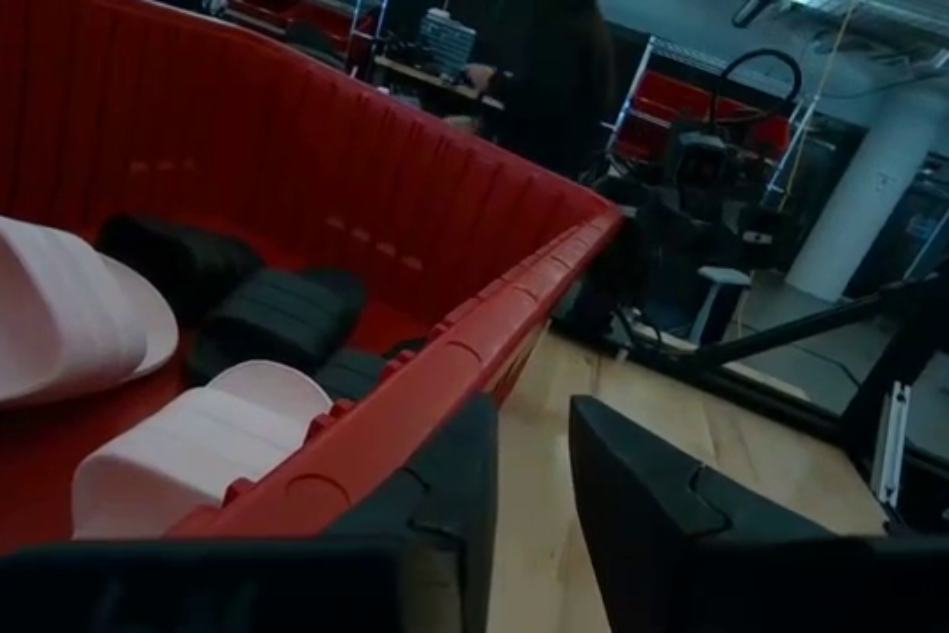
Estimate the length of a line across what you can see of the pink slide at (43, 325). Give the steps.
True size ≈ 8.9 cm
Endpoints: (43, 226), (43, 400)
Apparent size = 400 − 226 = 174 px
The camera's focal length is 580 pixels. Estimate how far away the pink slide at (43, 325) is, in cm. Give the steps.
Depth = focal length × true size ÷ apparent size = 580 × 8.9 ÷ 174 = 29.7 cm
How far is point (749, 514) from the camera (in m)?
0.062
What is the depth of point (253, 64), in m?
0.574
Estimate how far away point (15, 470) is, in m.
0.284
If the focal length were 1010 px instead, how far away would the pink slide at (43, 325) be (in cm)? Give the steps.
Depth = focal length × true size ÷ apparent size = 1010 × 8.9 ÷ 174 = 51.7 cm
